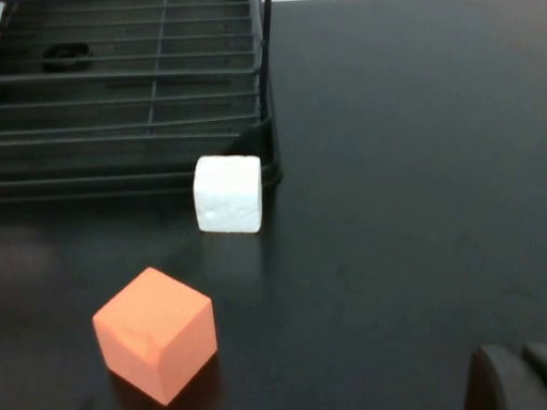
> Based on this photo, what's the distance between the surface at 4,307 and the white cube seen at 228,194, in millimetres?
131
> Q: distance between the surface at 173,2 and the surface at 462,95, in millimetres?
275
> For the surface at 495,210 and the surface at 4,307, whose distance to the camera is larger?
surface at 495,210
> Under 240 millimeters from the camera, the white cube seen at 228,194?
no
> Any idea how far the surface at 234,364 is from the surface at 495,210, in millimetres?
184
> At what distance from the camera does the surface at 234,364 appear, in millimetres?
303
